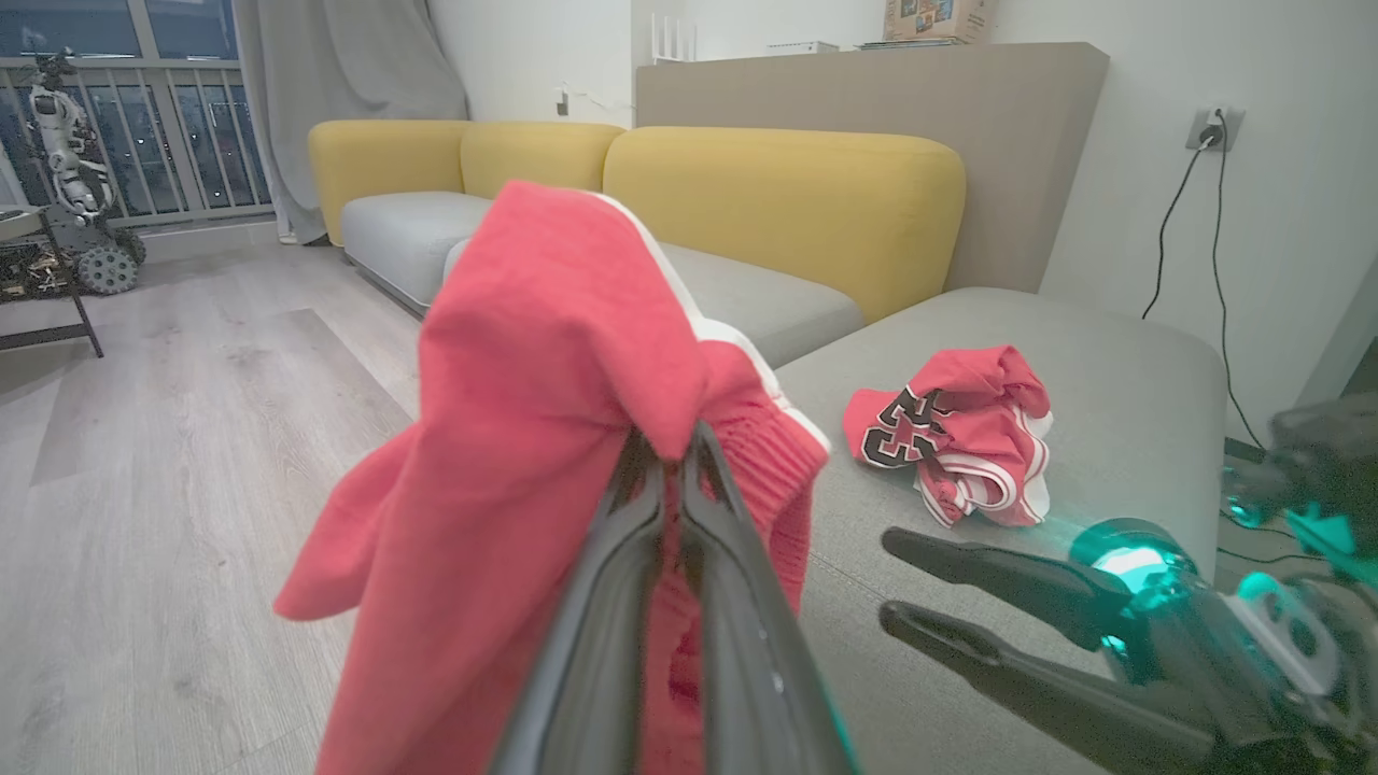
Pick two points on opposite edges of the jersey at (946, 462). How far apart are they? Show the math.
True size ~ 15.7 cm
Edges: (946, 525), (948, 350)
Size in pixels = sqrt((948 - 946)**2 + (525 - 350)**2) = 175 px
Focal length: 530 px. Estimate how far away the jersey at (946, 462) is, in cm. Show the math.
Distance from the camera = focal length * true size / size in pixels = 530 * 15.7 / 175 = 47.5 cm
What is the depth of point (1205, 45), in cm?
103.5
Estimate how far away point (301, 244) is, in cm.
294.0
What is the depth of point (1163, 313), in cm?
120.5
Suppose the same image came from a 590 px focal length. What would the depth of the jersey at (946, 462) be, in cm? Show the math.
Distance from the camera = focal length * true size / size in pixels = 590 * 15.7 / 175 = 52.9 cm
